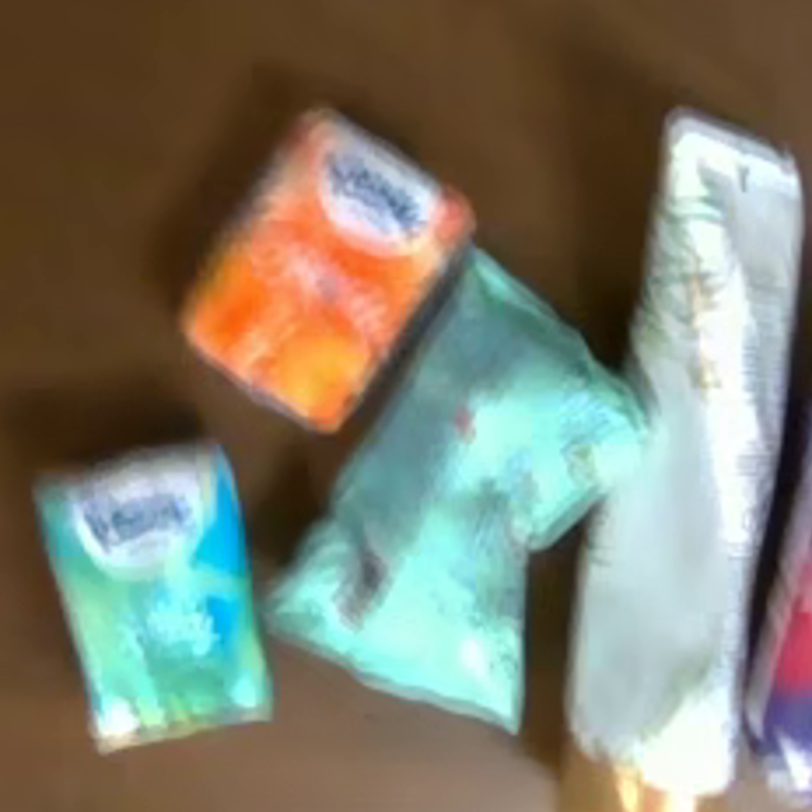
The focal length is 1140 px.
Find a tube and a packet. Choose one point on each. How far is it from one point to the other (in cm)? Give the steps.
Tube: at (680, 533), depth: about 32.7 cm
Packet: at (134, 516), depth: about 31.2 cm
Gap in the image plane: about 15.4 cm
Depth gap = 32.7 - 31.2 = 1.5 cm
Total distance = sqrt(gap in the image plane^2 + depth gap^2) = sqrt(15.4^2 + 1.5^2) = 15.5 cm
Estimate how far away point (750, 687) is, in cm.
34.1
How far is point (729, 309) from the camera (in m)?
0.317
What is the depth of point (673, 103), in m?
0.361
